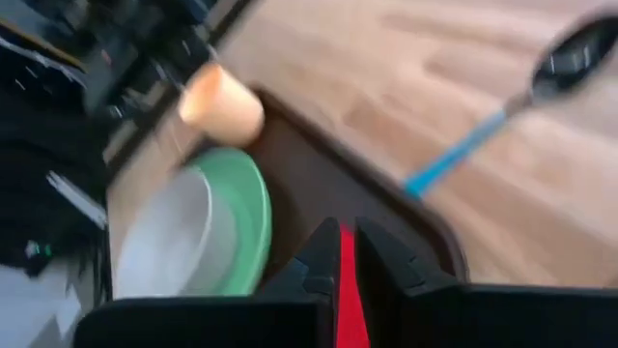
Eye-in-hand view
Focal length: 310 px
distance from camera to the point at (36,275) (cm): 72.0
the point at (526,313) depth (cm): 3.4
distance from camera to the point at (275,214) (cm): 36.5
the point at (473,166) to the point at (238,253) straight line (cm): 25.9
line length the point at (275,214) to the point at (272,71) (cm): 26.1
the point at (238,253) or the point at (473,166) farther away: point at (238,253)
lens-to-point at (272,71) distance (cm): 51.1
